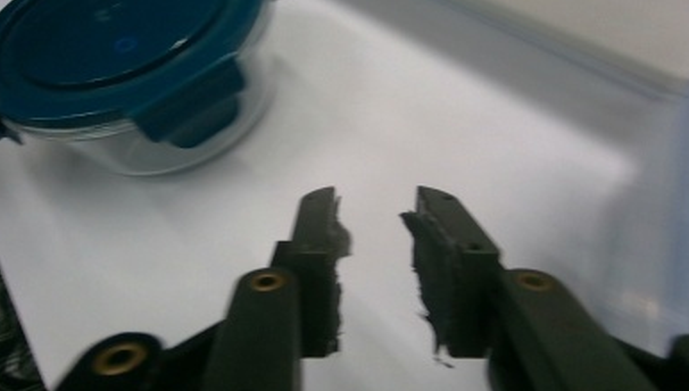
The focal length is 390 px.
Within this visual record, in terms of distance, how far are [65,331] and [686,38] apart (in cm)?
35.4

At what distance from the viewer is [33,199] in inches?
8.95

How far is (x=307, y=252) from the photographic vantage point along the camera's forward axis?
0.08 meters

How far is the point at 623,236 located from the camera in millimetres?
174

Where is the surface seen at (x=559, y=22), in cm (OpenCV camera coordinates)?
(12.9, -10.4, 23.1)

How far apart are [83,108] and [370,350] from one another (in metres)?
0.17

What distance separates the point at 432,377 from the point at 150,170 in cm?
18.4

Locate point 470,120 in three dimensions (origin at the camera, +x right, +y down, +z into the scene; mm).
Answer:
(71, -42, 220)

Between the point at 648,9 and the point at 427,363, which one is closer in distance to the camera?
the point at 427,363

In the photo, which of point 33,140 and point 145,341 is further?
point 33,140

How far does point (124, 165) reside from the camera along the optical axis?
221 millimetres

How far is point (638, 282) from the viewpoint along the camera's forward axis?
16.3cm

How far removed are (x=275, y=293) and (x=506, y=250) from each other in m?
0.14

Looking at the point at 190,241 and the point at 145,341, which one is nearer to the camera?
the point at 145,341

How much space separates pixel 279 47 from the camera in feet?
0.91

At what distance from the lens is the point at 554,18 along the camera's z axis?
233 millimetres

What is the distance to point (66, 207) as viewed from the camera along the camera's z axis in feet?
0.73

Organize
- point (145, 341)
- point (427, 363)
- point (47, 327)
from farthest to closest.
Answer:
point (47, 327)
point (427, 363)
point (145, 341)

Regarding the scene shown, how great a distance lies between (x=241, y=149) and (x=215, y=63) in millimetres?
64

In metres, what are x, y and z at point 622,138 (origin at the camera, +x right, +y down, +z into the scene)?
(0.145, -0.030, 0.201)

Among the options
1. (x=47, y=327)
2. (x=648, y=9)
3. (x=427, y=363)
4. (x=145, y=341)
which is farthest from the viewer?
(x=648, y=9)

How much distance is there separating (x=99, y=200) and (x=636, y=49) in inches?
12.31

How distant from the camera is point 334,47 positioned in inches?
10.60
